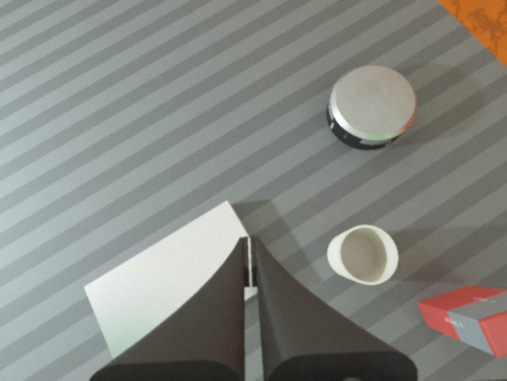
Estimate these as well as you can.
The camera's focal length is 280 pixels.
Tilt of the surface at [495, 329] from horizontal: 0 deg
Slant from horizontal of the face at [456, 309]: 90 deg
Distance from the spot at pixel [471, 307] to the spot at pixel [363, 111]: 19 cm
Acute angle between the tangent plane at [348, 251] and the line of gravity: 90 deg
